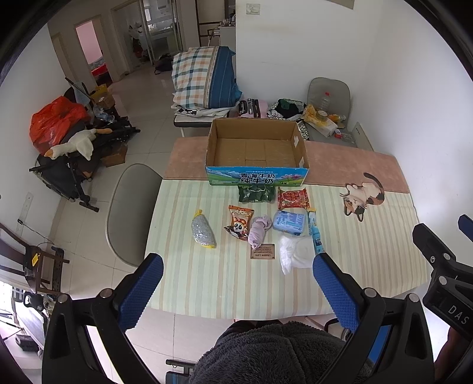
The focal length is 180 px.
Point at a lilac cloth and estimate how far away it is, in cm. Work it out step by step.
Position in the image: (262, 224)
Edge pixels: (251, 245), (265, 215)
Span in pixels = √((265 − 251)² + (245 − 215)²) = 33 px
Physical span ≈ 10.0 cm
Depth = focal length × physical span / span in pixels = 180 × 10.0 / 33 = 54.5 cm
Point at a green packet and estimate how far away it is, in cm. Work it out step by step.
Position in the image: (257, 192)
Edge pixels: (239, 193), (275, 193)
Span in pixels = 275 − 239 = 36 px
Physical span ≈ 12.2 cm
Depth = focal length × physical span / span in pixels = 180 × 12.2 / 36 = 61.0 cm
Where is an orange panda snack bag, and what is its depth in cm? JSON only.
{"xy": [239, 228], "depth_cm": 54.1}
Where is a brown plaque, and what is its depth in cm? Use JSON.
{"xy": [265, 252], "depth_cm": 53.2}
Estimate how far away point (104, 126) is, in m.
1.493
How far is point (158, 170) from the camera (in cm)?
158.4
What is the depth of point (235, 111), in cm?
130.1
